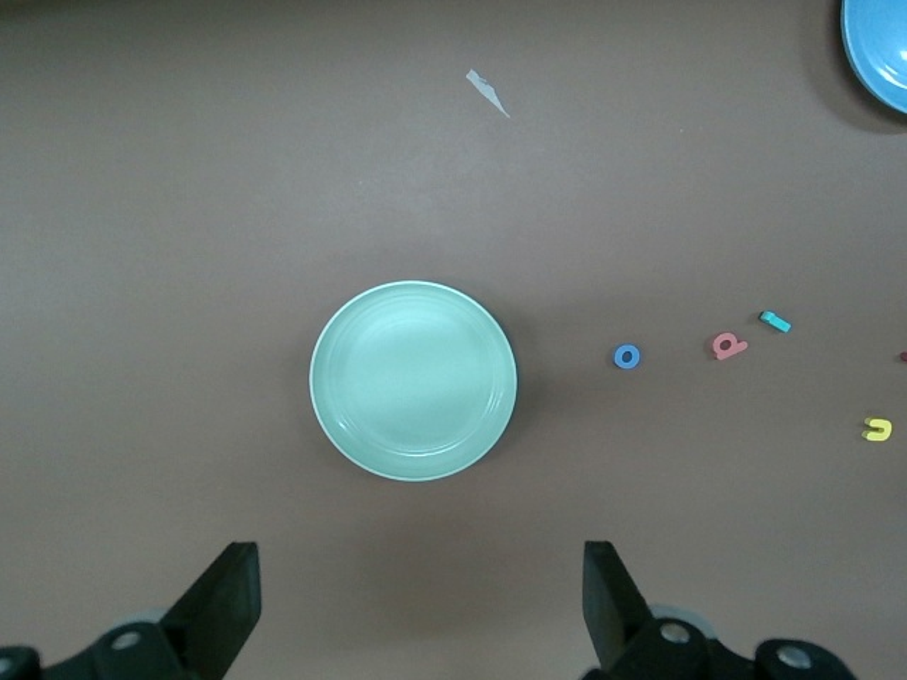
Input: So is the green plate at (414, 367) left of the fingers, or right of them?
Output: left
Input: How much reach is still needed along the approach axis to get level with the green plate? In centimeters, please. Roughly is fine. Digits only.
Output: 38
